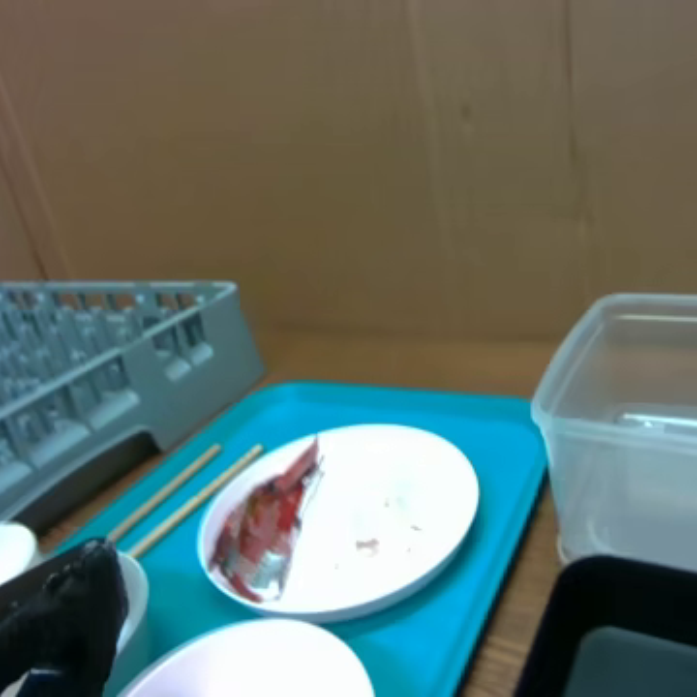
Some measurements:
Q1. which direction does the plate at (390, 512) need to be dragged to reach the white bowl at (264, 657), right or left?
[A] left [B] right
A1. [A]

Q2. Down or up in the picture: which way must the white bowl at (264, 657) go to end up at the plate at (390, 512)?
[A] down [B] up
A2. [B]

